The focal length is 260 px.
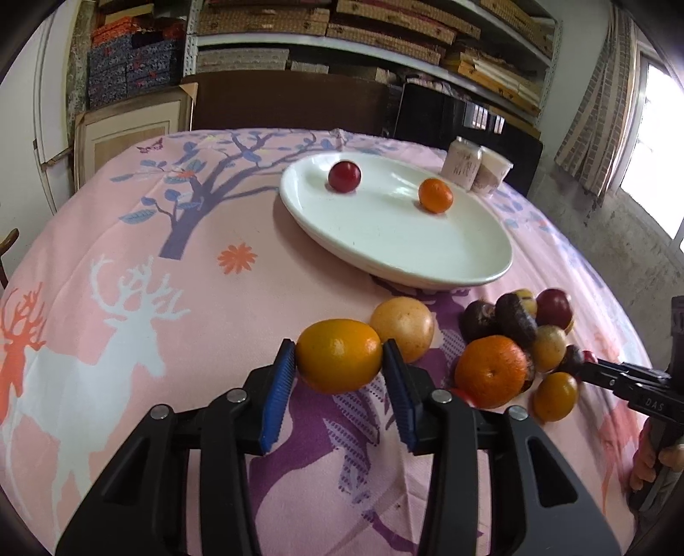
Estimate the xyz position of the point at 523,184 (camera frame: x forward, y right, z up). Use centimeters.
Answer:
(121.1, 110.6, 58.2)

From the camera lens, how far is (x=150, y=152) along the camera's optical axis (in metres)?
0.343

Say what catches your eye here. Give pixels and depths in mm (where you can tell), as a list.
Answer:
- shelves [342,38]
- pink deer-print tablecloth [128,265]: 166 mm
- plate [427,273]
- yellow-orange oval citrus fruit [339,356]: 105 mm

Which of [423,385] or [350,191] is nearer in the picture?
[423,385]

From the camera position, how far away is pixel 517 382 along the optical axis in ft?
0.394

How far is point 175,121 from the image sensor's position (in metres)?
0.756

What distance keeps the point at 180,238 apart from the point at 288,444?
0.190 m

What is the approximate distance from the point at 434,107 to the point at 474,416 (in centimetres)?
122.2

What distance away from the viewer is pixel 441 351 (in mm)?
171

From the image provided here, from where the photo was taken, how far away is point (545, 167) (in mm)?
1138

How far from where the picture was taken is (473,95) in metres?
1.026

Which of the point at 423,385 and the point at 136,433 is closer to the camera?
the point at 136,433

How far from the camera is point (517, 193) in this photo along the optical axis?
0.490 meters

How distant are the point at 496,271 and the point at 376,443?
17.2 centimetres

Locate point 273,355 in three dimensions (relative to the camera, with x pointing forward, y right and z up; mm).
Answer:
(148, -38, -43)

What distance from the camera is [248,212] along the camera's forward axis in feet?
0.798

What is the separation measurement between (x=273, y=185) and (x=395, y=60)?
1.078 meters

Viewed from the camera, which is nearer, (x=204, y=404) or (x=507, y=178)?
(x=204, y=404)
